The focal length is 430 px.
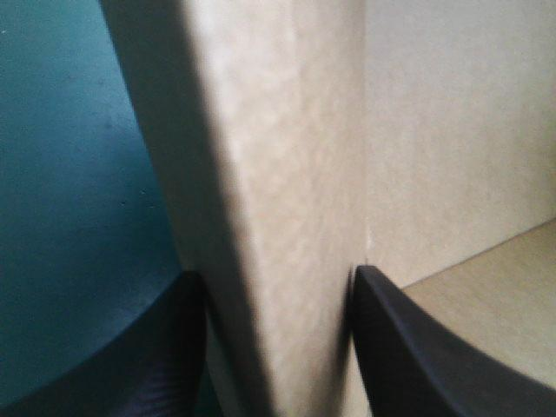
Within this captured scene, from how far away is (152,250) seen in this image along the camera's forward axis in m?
0.269

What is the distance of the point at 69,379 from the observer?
6.9 cm

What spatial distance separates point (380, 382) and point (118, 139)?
21.9 centimetres

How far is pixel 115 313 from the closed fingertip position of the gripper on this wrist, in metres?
0.177

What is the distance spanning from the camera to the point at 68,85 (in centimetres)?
25.5

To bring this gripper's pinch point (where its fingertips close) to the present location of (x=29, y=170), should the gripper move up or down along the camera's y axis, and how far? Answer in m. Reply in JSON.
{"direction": "up", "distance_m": 0.041}

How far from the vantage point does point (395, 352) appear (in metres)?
0.083

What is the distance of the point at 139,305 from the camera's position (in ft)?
0.872

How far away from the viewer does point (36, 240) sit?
248 millimetres

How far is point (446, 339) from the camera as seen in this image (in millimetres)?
80

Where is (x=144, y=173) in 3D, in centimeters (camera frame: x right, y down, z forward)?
(-8.1, -0.9, 26.9)

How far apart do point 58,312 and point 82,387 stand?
0.212 meters

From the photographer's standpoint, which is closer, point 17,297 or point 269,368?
point 269,368

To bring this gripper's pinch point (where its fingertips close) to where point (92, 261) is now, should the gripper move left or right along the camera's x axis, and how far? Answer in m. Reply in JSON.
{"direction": "left", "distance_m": 0.110}

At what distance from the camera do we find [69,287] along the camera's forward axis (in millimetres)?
253

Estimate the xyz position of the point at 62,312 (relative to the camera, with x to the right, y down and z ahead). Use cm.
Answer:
(-12.3, 7.3, 25.1)

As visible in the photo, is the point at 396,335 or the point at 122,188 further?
the point at 122,188

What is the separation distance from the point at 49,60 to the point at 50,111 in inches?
1.18

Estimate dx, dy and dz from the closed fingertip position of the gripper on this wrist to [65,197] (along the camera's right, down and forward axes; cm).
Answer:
(-12.4, -2.5, 13.3)

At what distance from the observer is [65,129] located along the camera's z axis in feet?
0.833

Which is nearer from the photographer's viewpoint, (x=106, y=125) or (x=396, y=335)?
(x=396, y=335)

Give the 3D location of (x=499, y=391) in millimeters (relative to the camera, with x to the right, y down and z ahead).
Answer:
(33, 30, 63)
